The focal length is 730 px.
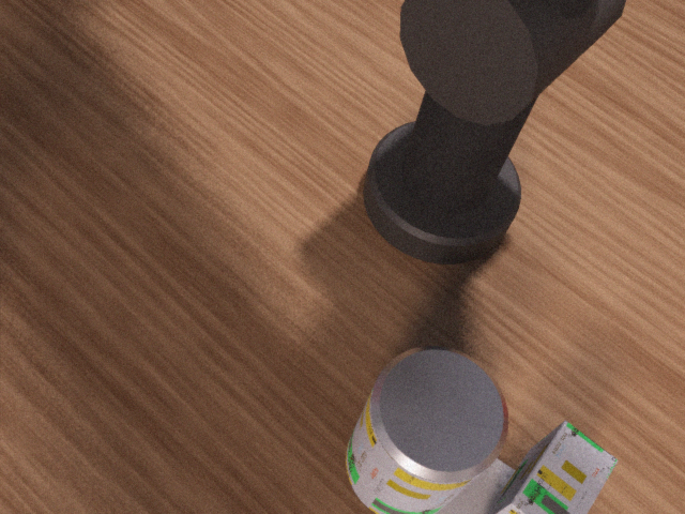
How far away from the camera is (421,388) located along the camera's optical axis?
0.387 meters

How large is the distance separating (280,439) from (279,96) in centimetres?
29.5

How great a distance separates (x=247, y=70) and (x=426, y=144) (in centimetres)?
21.3

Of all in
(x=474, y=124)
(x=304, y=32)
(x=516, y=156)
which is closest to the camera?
(x=474, y=124)

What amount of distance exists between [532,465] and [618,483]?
0.313 feet

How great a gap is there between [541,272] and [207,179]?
0.883ft

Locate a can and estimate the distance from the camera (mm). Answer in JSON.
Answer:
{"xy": [426, 432], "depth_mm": 375}

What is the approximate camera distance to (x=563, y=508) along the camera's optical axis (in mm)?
411

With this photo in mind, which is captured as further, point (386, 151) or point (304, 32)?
point (304, 32)

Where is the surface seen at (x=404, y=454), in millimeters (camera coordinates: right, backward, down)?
(31, -368, 99)

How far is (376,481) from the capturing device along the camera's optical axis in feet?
1.351

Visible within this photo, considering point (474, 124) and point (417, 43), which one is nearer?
point (417, 43)

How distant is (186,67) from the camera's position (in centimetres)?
62.9

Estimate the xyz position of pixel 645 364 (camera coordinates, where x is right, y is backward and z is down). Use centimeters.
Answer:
(22.2, -53.8, 7.9)

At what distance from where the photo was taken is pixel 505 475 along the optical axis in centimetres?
48.2

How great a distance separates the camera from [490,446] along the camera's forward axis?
14.80 inches

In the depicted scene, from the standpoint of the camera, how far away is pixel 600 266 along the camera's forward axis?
0.578 m

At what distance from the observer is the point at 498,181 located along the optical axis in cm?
56.3
